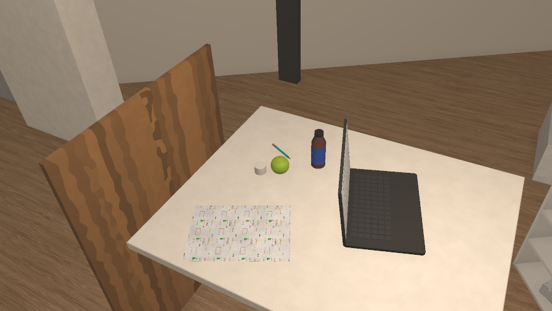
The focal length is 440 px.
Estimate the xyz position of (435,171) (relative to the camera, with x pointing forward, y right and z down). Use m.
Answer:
(1.461, 0.527, 0.054)

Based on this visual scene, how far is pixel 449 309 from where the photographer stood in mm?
1082

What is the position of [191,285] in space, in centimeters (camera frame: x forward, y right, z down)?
(217.4, -41.5, 63.6)

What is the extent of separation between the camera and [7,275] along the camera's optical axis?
2.351 metres

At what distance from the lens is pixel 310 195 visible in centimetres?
139.8

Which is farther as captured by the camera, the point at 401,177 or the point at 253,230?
the point at 401,177

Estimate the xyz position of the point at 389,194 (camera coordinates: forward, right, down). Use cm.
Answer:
(137.1, 35.0, 12.1)

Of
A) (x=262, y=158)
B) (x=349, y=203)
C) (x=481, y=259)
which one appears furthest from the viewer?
(x=262, y=158)

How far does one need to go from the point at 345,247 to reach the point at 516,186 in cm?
60.7

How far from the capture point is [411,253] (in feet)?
3.961

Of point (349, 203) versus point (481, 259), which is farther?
point (349, 203)

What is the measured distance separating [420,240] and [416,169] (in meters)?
0.314

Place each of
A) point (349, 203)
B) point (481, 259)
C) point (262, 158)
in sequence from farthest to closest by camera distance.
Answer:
1. point (262, 158)
2. point (349, 203)
3. point (481, 259)

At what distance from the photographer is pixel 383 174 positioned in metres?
1.444

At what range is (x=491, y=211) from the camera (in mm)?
1320

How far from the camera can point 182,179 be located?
6.059 feet

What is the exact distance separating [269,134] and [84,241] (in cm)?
72.8

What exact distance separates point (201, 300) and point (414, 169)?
128.6 centimetres

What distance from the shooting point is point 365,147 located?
5.154ft

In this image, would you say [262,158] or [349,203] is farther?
[262,158]

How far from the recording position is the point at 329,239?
4.136 feet

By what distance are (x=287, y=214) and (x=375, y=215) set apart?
26.1 centimetres

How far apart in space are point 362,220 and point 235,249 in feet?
1.236
